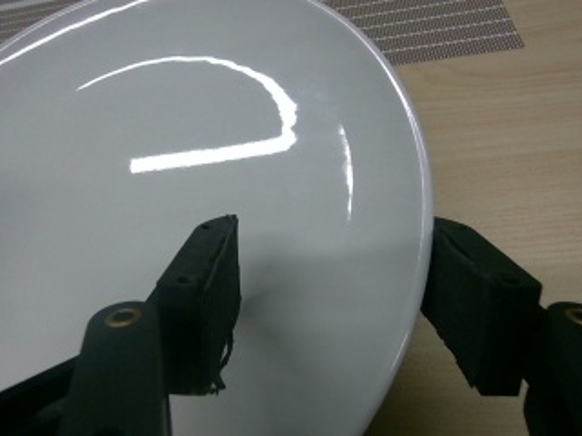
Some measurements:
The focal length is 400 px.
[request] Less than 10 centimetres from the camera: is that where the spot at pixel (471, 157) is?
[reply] no
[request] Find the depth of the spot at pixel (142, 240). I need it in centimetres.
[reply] 14.0
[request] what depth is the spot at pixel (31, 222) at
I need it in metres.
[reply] 0.153
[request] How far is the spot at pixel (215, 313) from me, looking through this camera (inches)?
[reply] 2.9
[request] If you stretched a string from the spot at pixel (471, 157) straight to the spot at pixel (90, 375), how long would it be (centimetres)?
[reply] 16.4
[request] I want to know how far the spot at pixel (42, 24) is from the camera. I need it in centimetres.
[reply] 17.0
